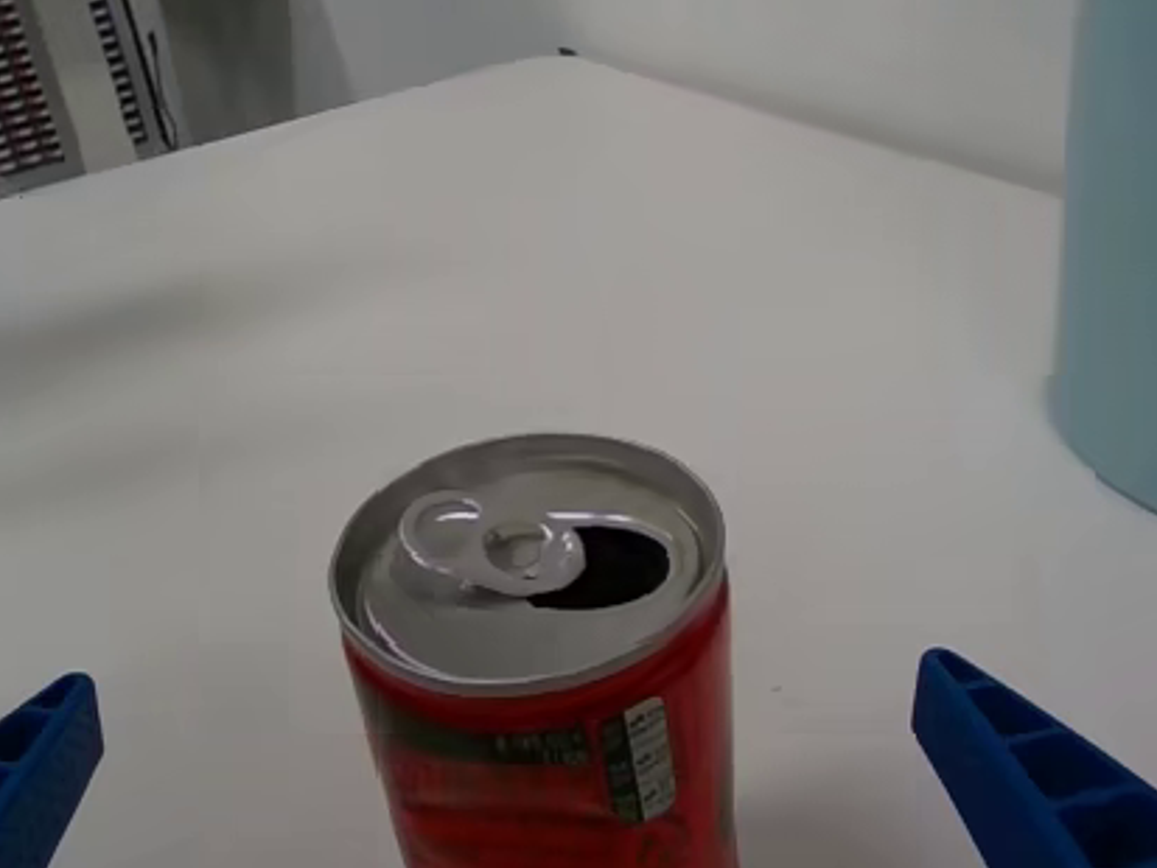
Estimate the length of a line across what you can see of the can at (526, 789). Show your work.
Real span ≈ 4.7 cm
Opposite edges: (389, 798), (733, 778)
Span in the image = √((733 - 389)² + (798 - 778)²) = 345 px
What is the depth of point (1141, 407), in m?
0.280
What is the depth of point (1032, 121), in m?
0.493
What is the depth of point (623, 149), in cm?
61.6
